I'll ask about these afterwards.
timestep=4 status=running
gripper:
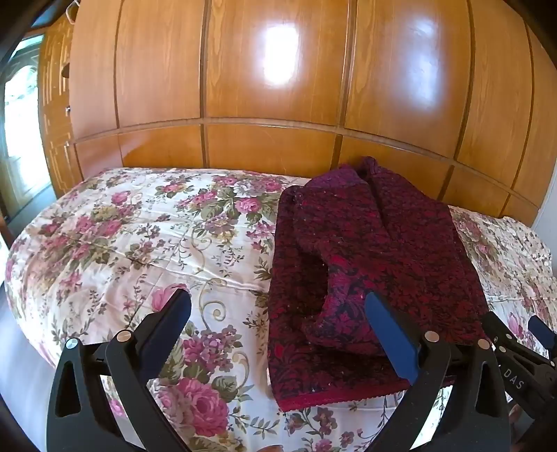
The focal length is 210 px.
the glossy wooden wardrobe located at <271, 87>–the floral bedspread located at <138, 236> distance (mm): 471
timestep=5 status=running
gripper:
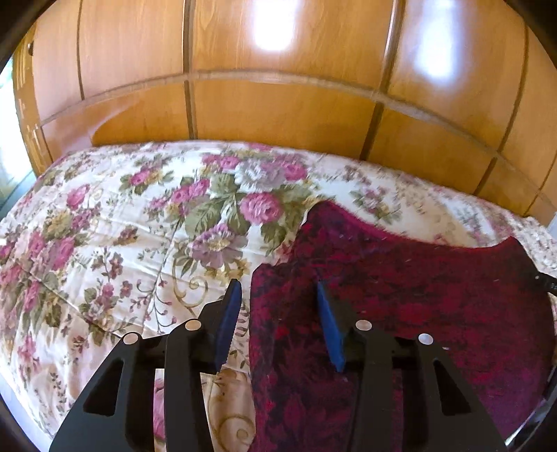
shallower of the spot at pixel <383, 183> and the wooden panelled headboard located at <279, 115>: spot at pixel <383, 183>
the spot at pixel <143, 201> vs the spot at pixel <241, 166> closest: spot at pixel <143, 201>
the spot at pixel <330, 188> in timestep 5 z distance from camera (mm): 297
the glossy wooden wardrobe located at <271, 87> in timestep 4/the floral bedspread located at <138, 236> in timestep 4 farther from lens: glossy wooden wardrobe
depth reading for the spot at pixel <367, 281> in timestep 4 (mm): 152
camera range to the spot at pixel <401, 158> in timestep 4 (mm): 521
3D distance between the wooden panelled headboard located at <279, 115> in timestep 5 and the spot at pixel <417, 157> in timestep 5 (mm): 326
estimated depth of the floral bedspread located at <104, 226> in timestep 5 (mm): 221
